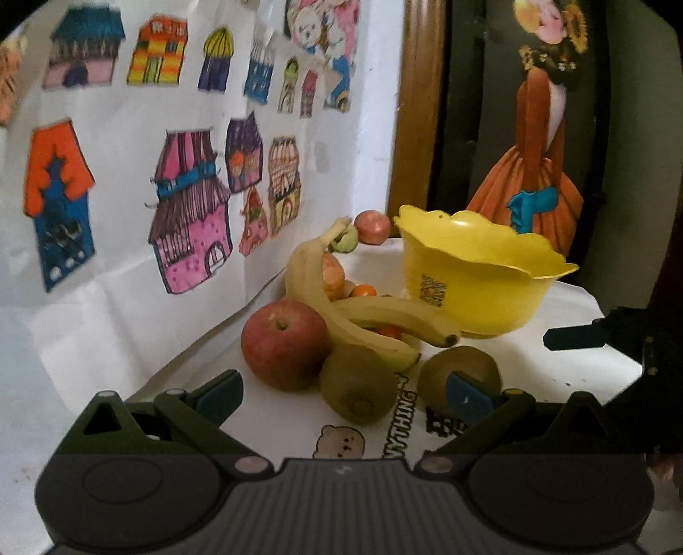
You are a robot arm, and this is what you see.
Right or left: which direction should I push the yellow scalloped bowl near (x=489, y=276) to widen its gap from the photo's centre line? Answer in JSON.
Answer: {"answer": "right"}
Which image half, left or right, should the arm drop a lid in so it is on the other side from the part of the yellow scalloped bowl near (x=489, y=276)? Answer in JSON.
Answer: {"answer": "left"}
